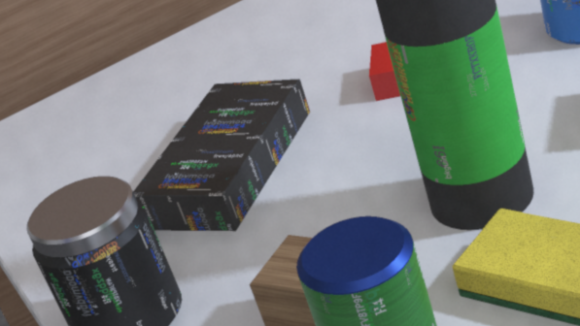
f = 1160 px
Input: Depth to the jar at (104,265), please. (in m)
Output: Roughly 0.772 metres
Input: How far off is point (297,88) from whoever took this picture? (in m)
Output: Roughly 1.007 metres
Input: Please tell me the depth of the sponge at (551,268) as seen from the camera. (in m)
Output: Roughly 0.725 metres
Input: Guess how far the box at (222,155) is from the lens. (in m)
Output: Roughly 0.937 metres
